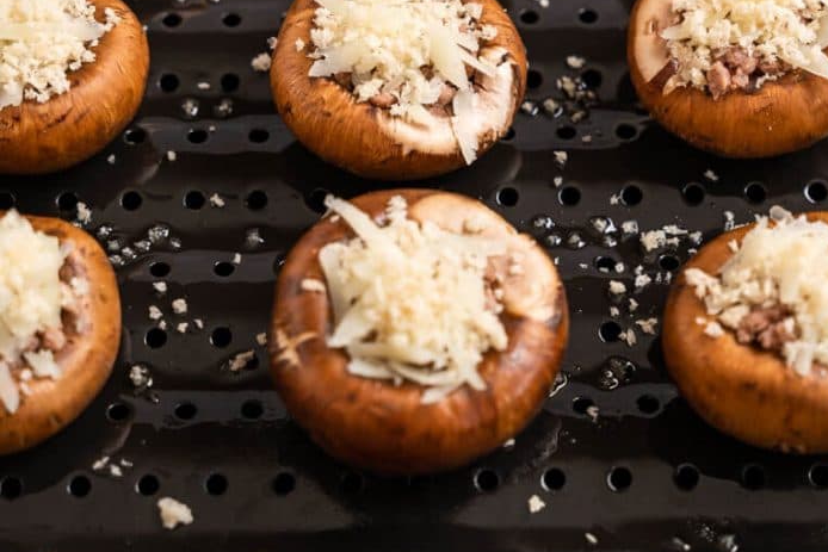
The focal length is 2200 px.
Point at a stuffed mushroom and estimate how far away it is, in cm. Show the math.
Pixel: (414, 330)
Edge pixels: (272, 358), (566, 304)
Apparent span = √((566 − 272)² + (358 − 304)²) = 299 px
Real span ≈ 5.3 cm
Depth = focal length × real span / apparent span = 2200 × 5.3 / 299 = 39.0 cm
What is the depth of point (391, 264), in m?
0.390
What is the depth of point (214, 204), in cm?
42.9
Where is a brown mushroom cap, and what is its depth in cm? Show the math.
Pixel: (400, 407)
Edge pixels: (275, 382), (566, 328)
Apparent span = √((566 − 275)² + (382 − 328)²) = 296 px
Real span ≈ 5.3 cm
Depth = focal length × real span / apparent span = 2200 × 5.3 / 296 = 39.4 cm
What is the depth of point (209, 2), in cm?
45.4
